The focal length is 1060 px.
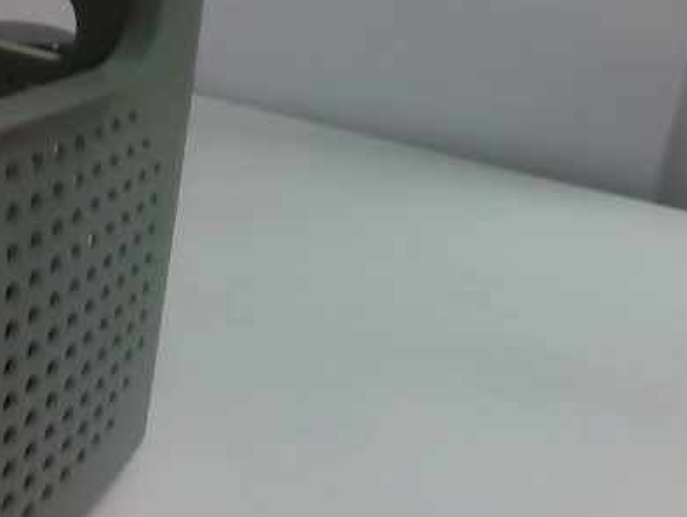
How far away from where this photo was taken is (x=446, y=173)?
0.784m

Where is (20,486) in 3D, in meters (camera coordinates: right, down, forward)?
(-0.086, 0.061, 0.280)

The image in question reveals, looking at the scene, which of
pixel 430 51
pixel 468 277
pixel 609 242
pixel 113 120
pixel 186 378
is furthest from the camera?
pixel 430 51

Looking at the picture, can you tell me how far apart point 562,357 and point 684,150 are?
14.28 inches

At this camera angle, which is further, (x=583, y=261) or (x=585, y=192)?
(x=585, y=192)

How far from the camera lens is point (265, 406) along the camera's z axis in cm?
43.3

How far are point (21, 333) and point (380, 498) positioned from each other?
0.170 meters

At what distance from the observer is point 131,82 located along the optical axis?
0.269 m

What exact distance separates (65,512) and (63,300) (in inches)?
2.98

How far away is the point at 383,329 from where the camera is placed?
0.520m

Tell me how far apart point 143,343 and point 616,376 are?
0.836ft

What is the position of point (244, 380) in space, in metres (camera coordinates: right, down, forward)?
(-0.042, 0.052, 0.450)

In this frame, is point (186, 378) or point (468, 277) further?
point (468, 277)

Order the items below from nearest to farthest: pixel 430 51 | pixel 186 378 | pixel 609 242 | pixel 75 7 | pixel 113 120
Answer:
pixel 113 120 < pixel 75 7 < pixel 186 378 < pixel 609 242 < pixel 430 51

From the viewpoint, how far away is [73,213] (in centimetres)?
27.2

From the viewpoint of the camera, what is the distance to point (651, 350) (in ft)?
1.785

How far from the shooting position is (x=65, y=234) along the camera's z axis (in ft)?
0.888

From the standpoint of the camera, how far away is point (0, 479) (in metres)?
0.269

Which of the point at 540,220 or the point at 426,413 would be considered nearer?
the point at 426,413

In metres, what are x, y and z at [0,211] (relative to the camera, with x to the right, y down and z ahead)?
(-0.076, -0.010, 0.236)

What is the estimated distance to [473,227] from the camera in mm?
681

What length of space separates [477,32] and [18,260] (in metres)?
0.626

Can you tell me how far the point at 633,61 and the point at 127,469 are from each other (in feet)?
1.860
